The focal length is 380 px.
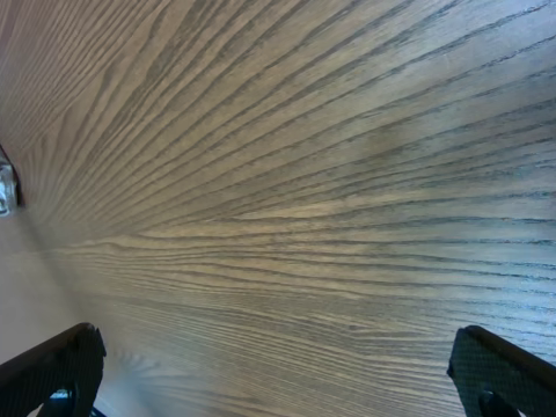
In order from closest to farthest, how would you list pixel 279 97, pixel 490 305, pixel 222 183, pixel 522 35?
1. pixel 522 35
2. pixel 490 305
3. pixel 279 97
4. pixel 222 183

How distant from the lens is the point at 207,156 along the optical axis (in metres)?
0.22

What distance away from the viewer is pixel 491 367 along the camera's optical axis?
79 mm

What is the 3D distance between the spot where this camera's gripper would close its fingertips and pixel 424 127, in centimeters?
9.3

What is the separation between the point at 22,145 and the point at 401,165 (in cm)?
45.3

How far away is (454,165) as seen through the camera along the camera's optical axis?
0.444 ft

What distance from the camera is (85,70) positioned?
274 mm

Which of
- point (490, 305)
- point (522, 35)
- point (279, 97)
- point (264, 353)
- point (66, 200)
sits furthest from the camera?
point (66, 200)

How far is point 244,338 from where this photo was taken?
287mm

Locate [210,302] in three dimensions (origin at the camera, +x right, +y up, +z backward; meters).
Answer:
(-0.054, -0.075, -0.299)

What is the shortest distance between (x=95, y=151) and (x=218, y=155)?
159mm

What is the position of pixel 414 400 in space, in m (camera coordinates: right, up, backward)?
(0.072, -0.101, -0.198)

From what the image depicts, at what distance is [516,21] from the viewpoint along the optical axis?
108 mm

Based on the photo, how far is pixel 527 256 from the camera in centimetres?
13.2

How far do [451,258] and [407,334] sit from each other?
5.2 cm

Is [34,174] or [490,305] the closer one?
[490,305]

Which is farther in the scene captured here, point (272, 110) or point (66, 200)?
point (66, 200)

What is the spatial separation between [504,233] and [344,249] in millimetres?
72

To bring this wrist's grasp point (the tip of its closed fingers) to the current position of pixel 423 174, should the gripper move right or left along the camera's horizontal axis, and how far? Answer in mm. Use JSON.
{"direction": "right", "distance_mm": 56}

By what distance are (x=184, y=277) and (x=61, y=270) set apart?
349mm

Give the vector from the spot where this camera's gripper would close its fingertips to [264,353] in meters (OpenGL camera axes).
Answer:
(-0.009, -0.073, -0.182)

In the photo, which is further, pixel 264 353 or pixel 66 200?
pixel 66 200

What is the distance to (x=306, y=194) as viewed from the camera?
18.6 cm

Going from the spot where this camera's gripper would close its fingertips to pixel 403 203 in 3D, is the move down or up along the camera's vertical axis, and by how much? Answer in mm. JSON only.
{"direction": "up", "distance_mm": 37}

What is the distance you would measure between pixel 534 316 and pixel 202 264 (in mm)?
208

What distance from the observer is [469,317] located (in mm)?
157

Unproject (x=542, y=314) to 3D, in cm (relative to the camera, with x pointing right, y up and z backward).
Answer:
(9.7, -3.9, -13.7)
